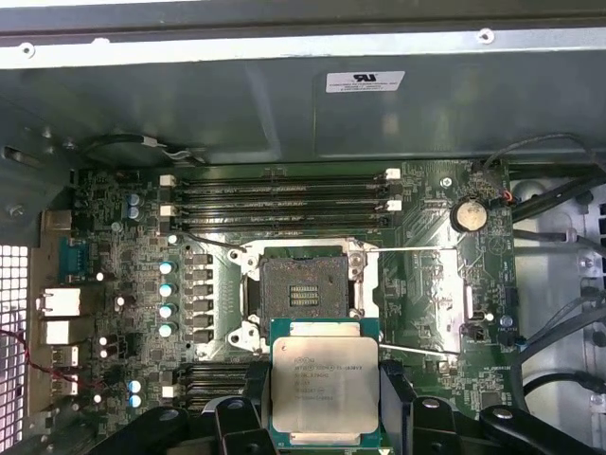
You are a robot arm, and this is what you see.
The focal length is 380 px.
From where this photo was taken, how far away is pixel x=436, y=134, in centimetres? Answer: approximately 21.5 centimetres
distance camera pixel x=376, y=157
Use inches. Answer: approximately 10.0 inches
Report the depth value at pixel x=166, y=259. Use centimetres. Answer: approximately 25.7 centimetres
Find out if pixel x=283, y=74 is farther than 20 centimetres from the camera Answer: no
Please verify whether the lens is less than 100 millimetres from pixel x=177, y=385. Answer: no
